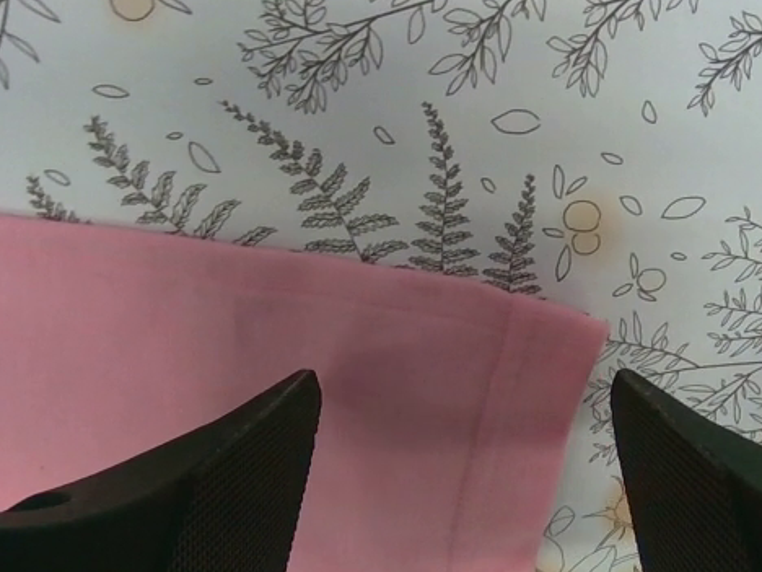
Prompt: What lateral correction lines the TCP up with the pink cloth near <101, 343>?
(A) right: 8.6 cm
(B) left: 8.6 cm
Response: B

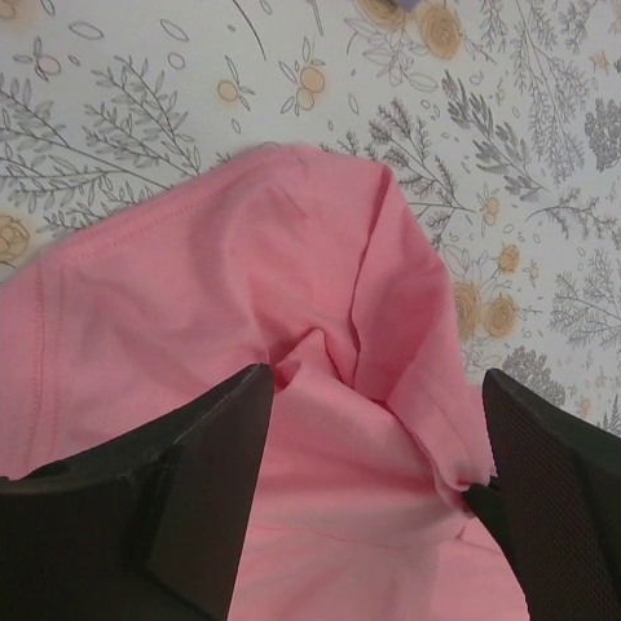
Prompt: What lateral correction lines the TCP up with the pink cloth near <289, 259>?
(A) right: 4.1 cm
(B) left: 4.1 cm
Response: B

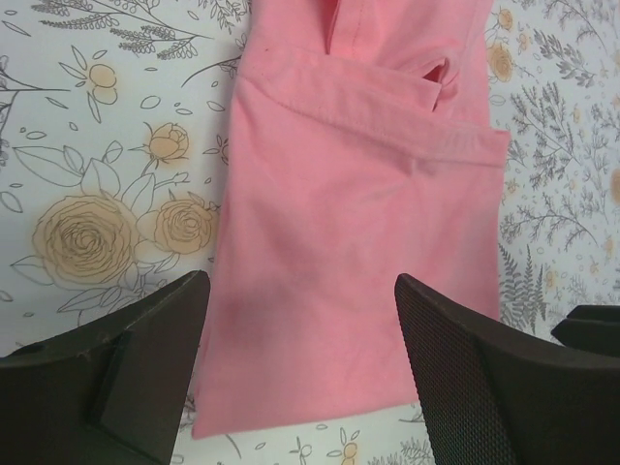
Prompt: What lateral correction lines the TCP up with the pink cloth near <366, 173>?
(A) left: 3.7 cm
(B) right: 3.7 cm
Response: B

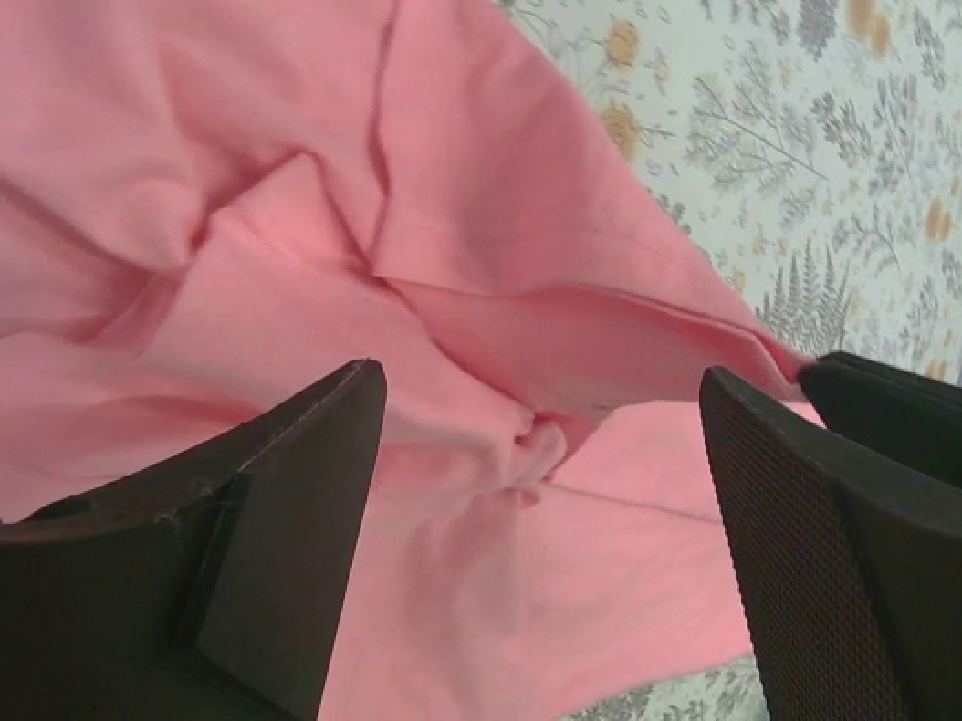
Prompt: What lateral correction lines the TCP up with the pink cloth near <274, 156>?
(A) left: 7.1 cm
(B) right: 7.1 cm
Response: A

